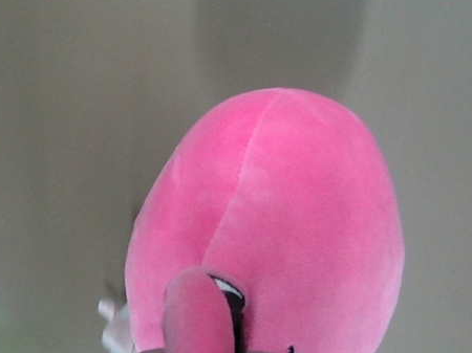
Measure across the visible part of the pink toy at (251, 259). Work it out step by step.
Physical size ≈ 13.2 cm
Endpoints: (129, 308), (395, 202)
Size in the image = √((395 − 129)² + (308 − 202)²) = 286 px
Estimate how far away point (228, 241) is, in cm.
15.5
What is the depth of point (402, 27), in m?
0.392
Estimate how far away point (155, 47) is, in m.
0.438
